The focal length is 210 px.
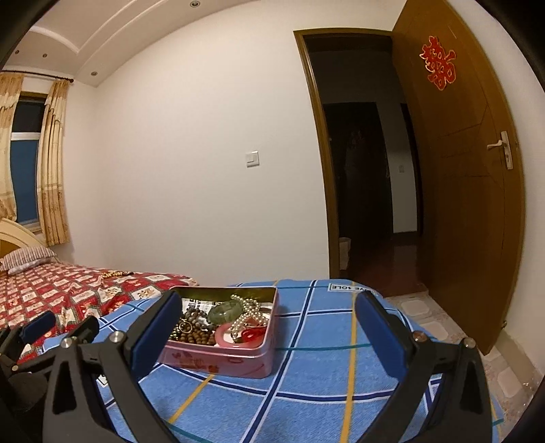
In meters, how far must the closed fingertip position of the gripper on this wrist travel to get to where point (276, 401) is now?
0.135

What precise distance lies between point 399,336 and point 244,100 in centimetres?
153.9

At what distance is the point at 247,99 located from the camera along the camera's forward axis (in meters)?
1.240

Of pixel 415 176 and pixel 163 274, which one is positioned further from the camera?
pixel 415 176

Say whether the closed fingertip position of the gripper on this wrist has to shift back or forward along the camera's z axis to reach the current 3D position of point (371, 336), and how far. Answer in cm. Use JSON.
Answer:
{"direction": "back", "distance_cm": 4.6}

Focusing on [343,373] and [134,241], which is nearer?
[343,373]

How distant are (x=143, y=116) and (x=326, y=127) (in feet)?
5.140

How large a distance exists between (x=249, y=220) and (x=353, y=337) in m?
1.221

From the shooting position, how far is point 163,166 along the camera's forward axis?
147.4cm

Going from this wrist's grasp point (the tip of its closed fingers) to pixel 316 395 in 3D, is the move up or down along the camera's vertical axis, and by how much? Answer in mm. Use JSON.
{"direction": "down", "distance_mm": 126}

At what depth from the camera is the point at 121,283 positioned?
519 mm

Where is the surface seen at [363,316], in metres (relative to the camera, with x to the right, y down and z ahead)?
(0.050, 0.043, 0.093)

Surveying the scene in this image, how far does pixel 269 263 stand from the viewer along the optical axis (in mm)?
1446

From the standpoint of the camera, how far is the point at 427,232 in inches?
49.14

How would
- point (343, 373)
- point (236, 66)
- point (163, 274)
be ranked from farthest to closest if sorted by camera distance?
1. point (236, 66)
2. point (163, 274)
3. point (343, 373)

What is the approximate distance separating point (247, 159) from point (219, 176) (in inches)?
9.17

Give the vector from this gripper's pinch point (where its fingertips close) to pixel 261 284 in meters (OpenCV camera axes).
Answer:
(-0.011, 0.073, 0.305)

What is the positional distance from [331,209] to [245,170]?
0.621 meters

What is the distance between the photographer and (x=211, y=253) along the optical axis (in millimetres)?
1524

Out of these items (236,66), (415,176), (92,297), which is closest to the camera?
(92,297)

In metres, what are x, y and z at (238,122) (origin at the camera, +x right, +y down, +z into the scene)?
(-0.192, -0.763, 1.290)

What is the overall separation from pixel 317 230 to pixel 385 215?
1.898 m

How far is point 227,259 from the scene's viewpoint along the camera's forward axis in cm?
150.6

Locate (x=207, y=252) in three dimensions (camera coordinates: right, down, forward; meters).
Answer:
(-0.438, 0.147, 1.528)

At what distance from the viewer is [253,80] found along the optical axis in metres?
1.198

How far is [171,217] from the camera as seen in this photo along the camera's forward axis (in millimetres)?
1541

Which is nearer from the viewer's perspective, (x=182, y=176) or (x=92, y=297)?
(x=92, y=297)
